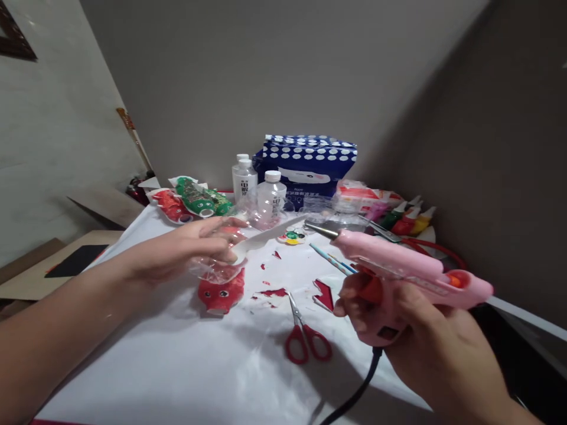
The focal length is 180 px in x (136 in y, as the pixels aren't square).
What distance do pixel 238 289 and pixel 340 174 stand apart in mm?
388

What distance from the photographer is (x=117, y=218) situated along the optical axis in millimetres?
1543

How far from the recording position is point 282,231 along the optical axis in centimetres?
16.9

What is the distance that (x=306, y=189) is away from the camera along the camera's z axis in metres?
0.525

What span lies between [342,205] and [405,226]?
0.499 feet

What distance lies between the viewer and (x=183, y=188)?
17.26 inches

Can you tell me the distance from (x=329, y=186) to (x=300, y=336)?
1.387ft

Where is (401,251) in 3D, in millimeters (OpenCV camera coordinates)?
(81, 36, 141)

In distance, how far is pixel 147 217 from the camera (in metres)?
0.487

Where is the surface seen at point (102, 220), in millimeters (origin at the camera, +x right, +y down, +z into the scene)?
(-1646, 92, 1476)

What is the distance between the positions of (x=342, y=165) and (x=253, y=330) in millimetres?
439

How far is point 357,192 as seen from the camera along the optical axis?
53.6 cm

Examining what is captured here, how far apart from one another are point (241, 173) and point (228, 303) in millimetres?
378

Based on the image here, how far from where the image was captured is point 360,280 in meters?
0.170

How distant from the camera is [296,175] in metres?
0.499

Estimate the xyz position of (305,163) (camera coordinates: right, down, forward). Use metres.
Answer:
(0.049, -0.150, 0.440)

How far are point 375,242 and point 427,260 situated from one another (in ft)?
0.119

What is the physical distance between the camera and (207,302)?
0.234 metres
